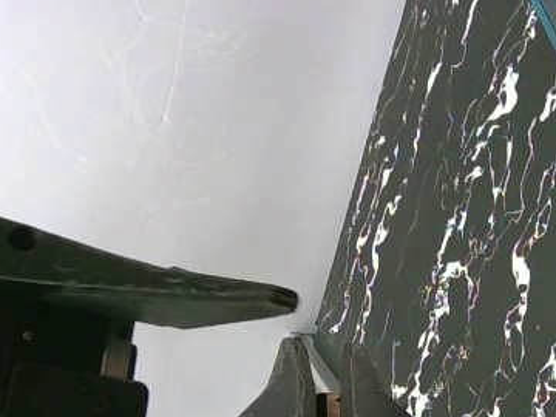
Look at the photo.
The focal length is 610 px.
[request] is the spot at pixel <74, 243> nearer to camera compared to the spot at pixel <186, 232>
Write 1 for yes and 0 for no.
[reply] 1
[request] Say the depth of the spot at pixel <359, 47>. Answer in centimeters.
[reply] 72.3 cm
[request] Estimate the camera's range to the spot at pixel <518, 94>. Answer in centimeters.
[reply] 43.9 cm
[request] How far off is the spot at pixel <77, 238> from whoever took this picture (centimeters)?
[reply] 70.2 cm
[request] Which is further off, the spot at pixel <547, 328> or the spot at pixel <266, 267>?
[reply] the spot at pixel <266, 267>
